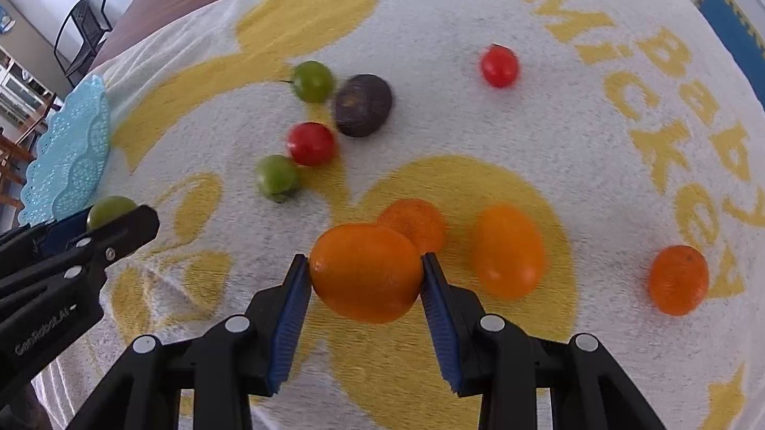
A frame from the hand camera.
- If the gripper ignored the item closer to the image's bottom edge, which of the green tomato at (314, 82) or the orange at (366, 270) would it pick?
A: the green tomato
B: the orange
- A
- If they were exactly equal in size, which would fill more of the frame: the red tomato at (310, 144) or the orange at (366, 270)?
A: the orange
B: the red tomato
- A
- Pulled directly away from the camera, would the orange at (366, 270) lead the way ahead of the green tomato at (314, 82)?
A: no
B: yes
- A
